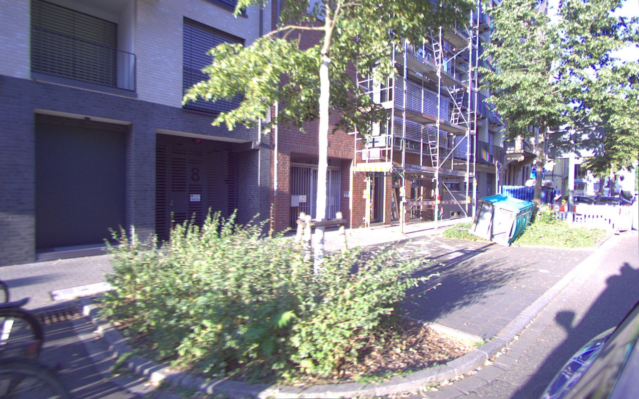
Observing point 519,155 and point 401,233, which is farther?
point 519,155

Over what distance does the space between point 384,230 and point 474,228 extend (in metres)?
3.07

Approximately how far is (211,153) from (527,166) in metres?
29.6

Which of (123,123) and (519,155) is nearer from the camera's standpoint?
(123,123)

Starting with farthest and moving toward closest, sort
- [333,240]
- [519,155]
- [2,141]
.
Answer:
[519,155] > [333,240] > [2,141]

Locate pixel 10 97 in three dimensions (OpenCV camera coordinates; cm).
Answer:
(-562, -174, 609)

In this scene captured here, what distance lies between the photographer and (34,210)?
677 cm

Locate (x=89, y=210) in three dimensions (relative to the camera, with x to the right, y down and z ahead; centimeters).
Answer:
(-513, 33, 750)

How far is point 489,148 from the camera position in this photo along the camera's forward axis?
2084 centimetres

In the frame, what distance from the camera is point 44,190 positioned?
6.95 metres

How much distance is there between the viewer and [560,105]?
1000 cm

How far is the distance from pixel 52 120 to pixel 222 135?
3662 mm

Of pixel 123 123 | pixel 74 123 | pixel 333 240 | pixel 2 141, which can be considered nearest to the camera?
pixel 2 141

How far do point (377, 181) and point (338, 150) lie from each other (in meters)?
3.21

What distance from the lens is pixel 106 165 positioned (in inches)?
304

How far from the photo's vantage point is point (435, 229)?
1295 centimetres

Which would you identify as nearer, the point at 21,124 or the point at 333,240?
the point at 21,124

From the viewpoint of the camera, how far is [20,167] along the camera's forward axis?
620cm

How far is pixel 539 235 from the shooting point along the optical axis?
10.1 m

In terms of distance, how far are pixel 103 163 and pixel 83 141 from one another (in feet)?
1.94

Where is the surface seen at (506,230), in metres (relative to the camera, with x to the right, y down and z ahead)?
(5.68, 0.99, 9.82)

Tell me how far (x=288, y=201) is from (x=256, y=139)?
7.20 ft

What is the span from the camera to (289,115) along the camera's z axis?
15.2ft
